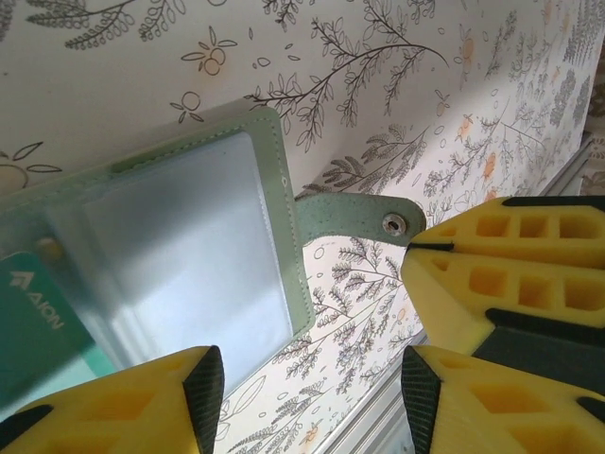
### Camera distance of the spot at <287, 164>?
144 mm.

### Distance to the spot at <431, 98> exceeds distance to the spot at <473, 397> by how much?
141 mm.

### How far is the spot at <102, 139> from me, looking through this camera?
98 mm.

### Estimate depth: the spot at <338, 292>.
195 mm.

